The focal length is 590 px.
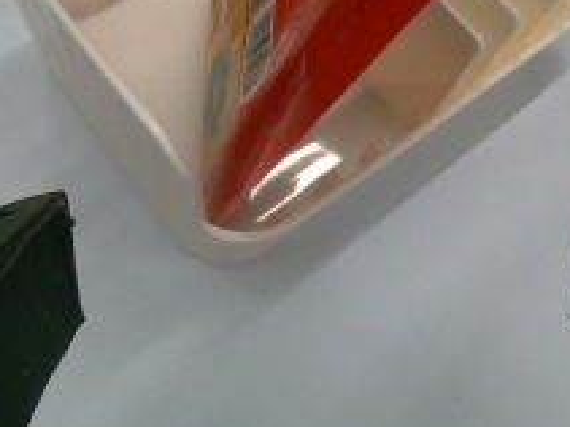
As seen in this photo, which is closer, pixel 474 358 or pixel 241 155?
pixel 241 155

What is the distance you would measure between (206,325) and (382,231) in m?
0.08

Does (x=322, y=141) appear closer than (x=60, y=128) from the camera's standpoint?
No

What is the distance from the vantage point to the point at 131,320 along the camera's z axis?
0.20m

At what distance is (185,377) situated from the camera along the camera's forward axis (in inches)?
7.79

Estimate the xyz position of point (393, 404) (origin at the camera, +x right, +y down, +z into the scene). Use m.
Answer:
(0.038, 0.067, 0.210)

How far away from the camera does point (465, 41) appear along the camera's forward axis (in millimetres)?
199

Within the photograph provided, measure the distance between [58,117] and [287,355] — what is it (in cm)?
12.4

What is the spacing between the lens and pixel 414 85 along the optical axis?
0.23 metres

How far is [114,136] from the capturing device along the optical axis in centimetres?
18.6

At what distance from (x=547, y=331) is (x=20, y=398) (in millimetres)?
208

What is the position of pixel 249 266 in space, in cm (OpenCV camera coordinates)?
(-1.3, 1.9, 21.6)

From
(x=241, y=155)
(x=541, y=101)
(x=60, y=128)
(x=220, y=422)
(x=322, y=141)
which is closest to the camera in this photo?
(x=241, y=155)

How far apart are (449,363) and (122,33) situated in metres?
0.18

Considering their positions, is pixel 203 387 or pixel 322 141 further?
pixel 322 141

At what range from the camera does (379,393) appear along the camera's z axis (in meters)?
0.21

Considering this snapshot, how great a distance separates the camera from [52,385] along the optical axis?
0.617 feet

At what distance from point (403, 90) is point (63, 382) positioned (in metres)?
0.17

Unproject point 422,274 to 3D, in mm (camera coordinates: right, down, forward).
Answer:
(53, 23, 230)

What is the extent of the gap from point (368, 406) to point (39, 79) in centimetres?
17.4

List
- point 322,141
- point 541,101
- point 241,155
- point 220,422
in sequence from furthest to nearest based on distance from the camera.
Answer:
point 541,101, point 322,141, point 220,422, point 241,155

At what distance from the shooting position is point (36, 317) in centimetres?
8.3

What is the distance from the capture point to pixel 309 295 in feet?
0.71
